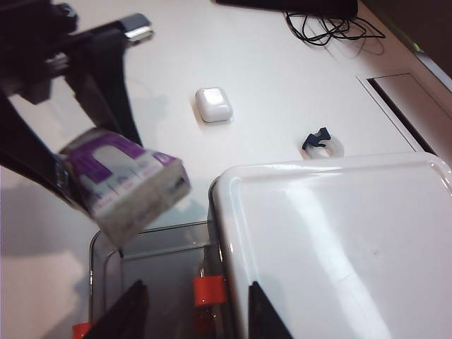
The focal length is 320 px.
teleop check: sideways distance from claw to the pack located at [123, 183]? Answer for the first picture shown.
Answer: 4.5 centimetres to the left to line up with the pack located at [123, 183].
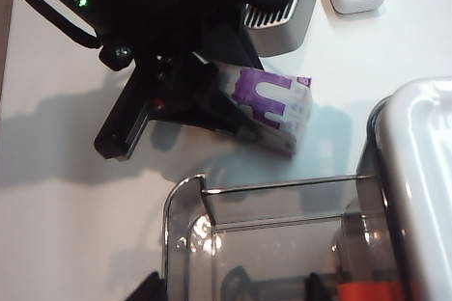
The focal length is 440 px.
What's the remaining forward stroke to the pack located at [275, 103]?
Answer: Around 16.9 centimetres forward.
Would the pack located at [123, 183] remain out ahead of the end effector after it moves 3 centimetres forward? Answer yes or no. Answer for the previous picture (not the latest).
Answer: yes
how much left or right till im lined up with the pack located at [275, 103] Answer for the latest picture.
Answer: Just about 0.4 centimetres to the right.
